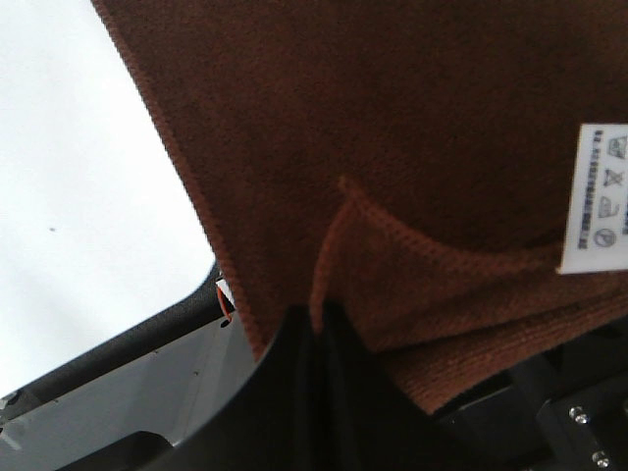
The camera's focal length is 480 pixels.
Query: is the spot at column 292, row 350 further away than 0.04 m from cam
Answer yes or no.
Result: yes
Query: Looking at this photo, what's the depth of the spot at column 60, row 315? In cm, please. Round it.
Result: 29 cm, roughly.
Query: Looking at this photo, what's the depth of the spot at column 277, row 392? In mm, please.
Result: I'd estimate 79 mm.
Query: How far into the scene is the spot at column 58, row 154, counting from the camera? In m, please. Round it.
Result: The depth is 0.25 m.
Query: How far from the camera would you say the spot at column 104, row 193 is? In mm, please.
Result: Around 262 mm.
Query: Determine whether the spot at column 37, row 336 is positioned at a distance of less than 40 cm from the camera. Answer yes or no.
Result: yes
